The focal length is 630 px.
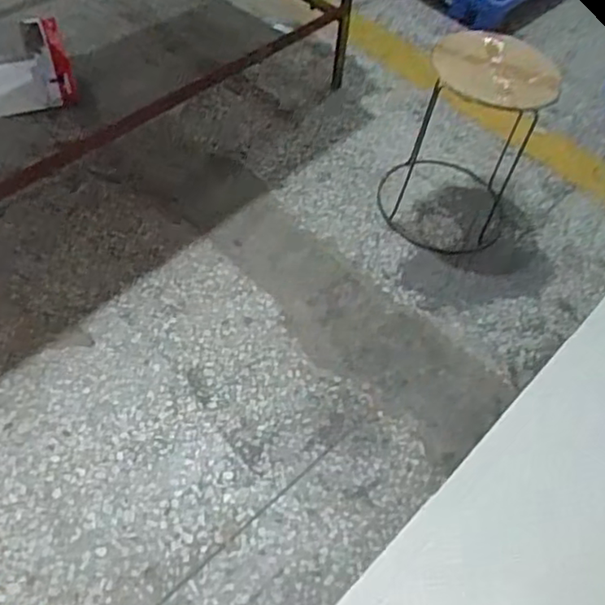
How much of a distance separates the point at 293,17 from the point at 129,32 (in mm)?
537

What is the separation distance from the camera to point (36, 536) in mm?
1119

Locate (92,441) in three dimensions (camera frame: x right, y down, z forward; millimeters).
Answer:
(-407, 270, 1227)

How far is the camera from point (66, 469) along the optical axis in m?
1.191

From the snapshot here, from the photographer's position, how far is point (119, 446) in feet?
4.030

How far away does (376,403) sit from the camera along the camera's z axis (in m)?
1.337

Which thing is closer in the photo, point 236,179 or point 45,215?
point 45,215

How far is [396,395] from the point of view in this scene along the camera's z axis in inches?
53.00

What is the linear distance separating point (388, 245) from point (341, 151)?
0.340m

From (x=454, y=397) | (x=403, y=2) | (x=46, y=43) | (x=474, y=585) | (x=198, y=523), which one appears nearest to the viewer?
(x=474, y=585)

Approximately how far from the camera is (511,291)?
153.6 centimetres

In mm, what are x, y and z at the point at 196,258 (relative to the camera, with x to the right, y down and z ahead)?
(-249, -102, 1487)

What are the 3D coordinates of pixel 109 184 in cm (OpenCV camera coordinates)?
(-48.7, -29.7, 159.8)

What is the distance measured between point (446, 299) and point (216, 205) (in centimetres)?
65.9

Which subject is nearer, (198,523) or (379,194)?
(198,523)

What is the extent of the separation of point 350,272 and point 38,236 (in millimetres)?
756

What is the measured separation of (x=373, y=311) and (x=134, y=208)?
0.670 metres

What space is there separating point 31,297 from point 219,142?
2.203 feet

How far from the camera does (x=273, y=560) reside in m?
1.135

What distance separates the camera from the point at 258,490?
1.210 meters

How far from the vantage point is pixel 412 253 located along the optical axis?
1.571 metres

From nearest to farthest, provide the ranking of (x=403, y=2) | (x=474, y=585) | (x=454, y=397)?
1. (x=474, y=585)
2. (x=454, y=397)
3. (x=403, y=2)

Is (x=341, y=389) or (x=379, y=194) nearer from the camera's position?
(x=341, y=389)
